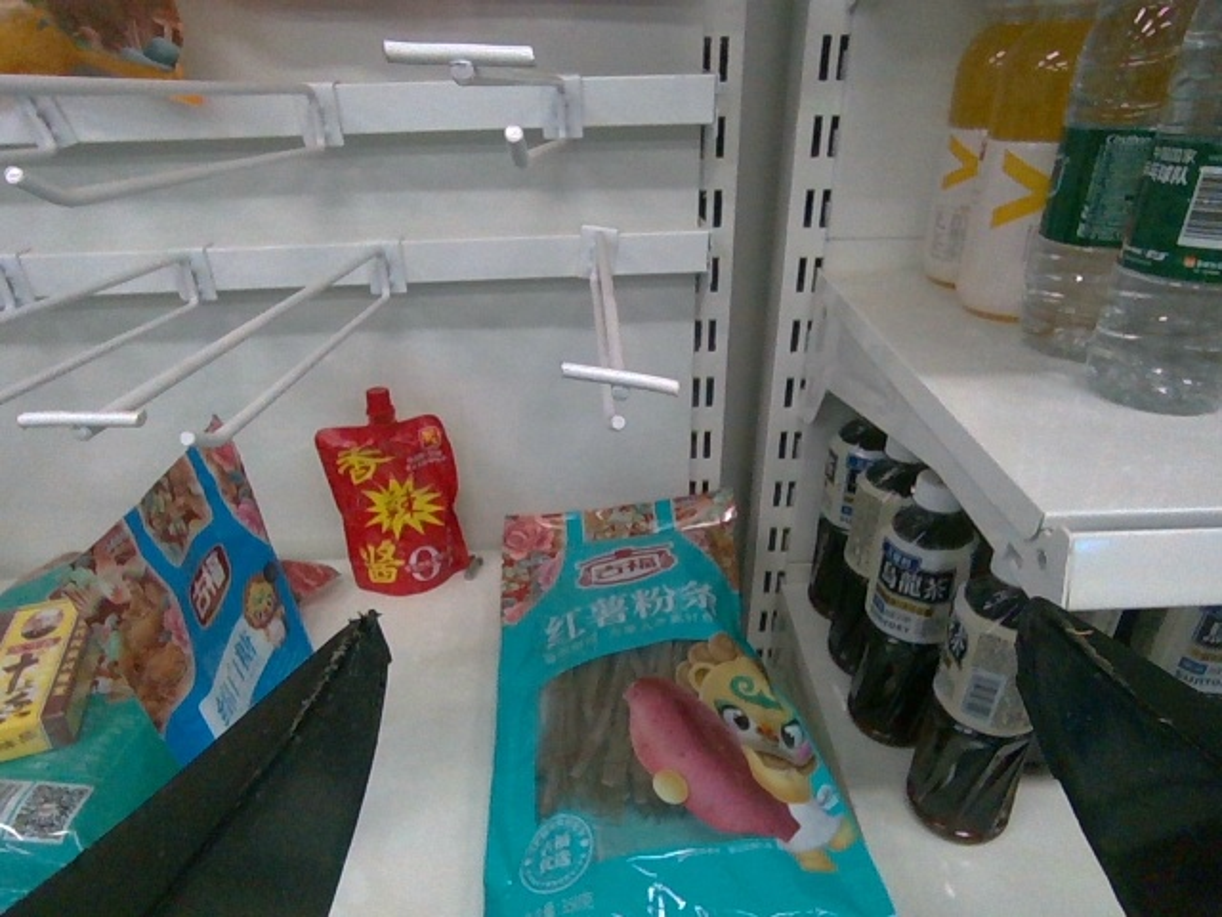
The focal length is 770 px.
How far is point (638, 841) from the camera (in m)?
0.39
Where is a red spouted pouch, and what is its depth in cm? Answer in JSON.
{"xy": [392, 472], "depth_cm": 58.8}
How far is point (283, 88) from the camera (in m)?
0.46
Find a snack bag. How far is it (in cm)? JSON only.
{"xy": [659, 778], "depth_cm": 41.6}
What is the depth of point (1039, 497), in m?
0.29
